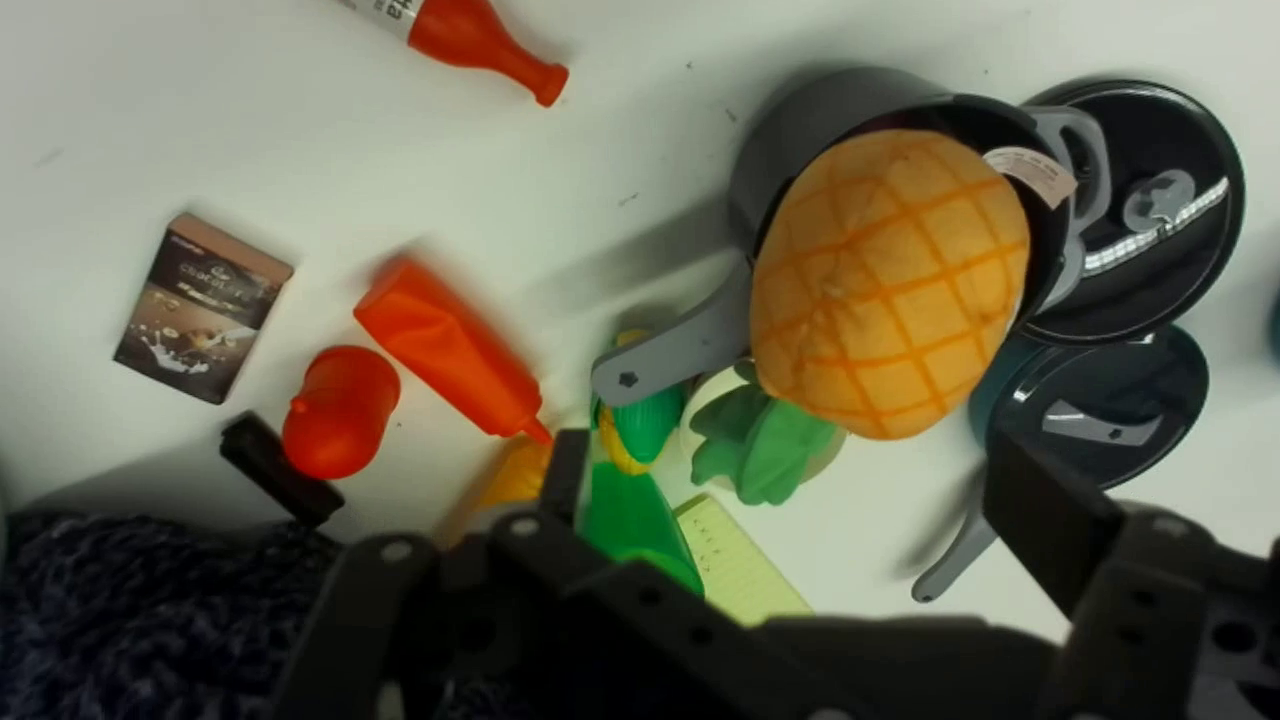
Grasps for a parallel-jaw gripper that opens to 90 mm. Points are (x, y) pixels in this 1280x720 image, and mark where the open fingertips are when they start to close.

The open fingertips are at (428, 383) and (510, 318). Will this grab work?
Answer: Yes

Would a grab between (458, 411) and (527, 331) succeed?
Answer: Yes

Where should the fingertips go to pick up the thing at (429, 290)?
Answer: [[419, 389], [537, 334]]

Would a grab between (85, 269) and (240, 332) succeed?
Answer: No

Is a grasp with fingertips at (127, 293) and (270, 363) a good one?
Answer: Yes

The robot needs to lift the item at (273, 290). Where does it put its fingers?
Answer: [[128, 269], [285, 343]]

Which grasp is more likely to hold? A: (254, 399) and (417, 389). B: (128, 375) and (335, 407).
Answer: A

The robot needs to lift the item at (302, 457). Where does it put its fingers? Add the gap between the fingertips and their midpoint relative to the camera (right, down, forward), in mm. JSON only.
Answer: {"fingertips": [[273, 385], [407, 436]], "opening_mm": 62, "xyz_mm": [-139, 23, 339]}

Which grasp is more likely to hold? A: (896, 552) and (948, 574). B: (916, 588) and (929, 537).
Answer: A

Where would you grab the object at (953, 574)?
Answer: [[898, 597], [980, 495]]

